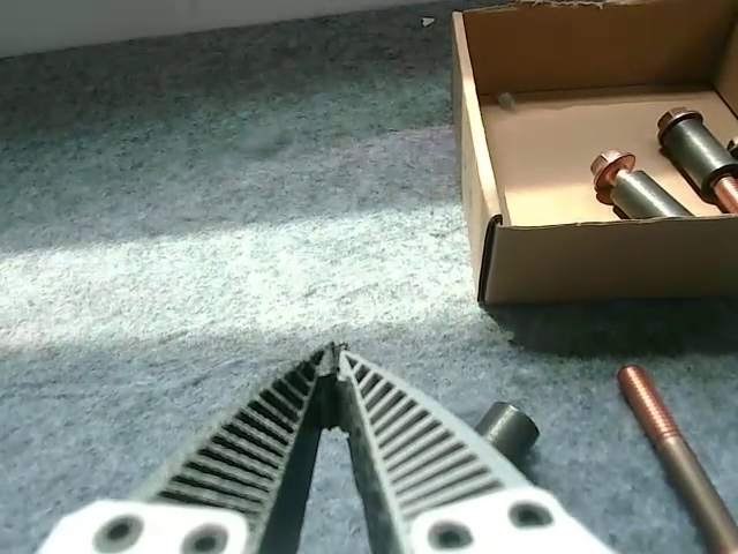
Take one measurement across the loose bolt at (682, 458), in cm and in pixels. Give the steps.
True size ≈ 1.0 cm
Edges: (665, 468), (694, 452)
Size in the image = √((694 − 665)² + (468 − 452)²) = 33 px
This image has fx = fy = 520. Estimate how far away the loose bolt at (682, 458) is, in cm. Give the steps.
Distance = focal length × true size ÷ size in the image = 520 × 1.0 ÷ 33 = 15.8 cm
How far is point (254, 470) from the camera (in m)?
0.090
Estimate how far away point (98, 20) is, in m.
0.392
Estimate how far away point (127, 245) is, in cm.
26.4
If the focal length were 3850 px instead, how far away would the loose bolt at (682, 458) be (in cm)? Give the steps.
Distance = focal length × true size ÷ size in the image = 3850 × 1.0 ÷ 33 = 116.7 cm
